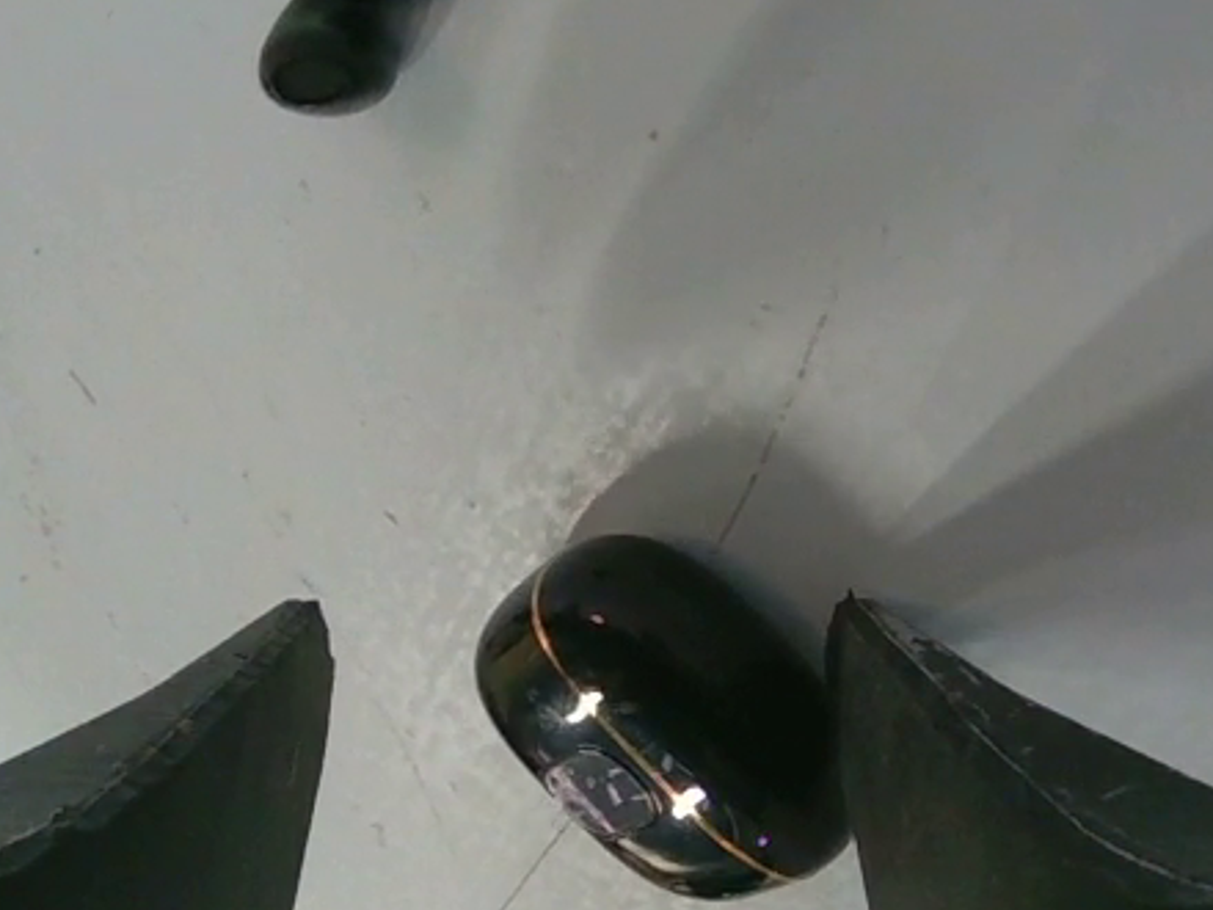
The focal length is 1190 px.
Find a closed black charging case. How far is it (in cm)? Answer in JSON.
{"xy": [665, 712], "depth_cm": 14.4}
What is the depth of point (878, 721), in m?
0.124
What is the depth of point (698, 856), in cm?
14.9
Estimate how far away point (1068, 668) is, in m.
0.137
